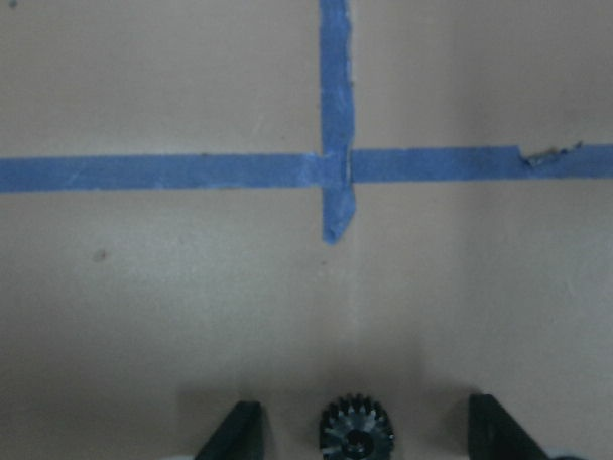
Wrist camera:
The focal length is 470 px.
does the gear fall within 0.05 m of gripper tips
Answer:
yes
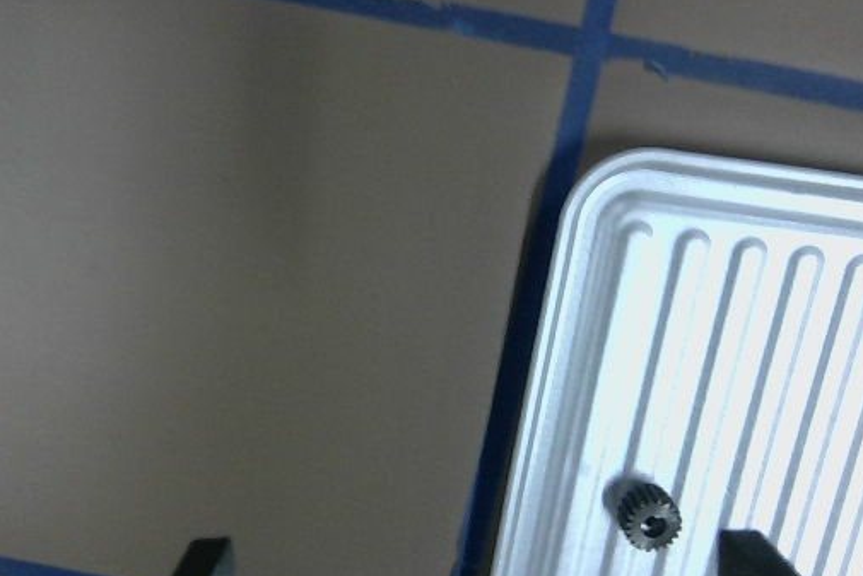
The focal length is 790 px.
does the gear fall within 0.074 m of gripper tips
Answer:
no
